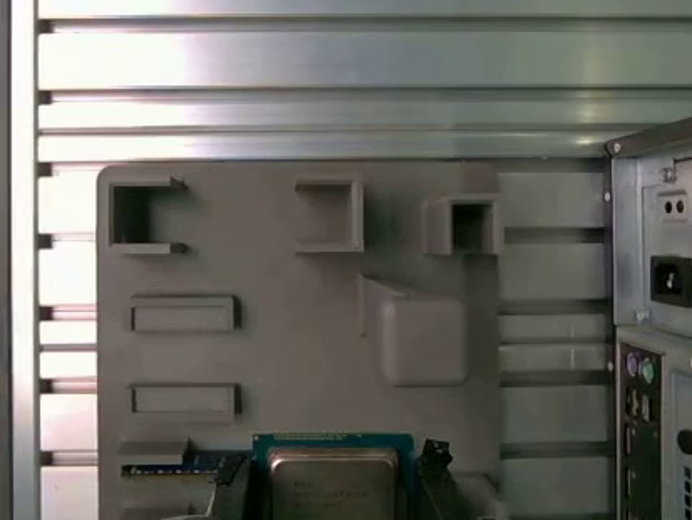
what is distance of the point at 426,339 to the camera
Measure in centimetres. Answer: approx. 22.7 centimetres
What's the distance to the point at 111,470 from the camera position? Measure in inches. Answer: approx. 14.1 inches
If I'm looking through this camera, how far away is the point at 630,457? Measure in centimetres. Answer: approx. 36.6 centimetres
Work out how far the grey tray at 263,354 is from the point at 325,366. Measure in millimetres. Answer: approx. 34 millimetres
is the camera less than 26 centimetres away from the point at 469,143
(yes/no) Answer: no
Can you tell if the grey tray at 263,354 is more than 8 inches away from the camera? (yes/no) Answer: yes
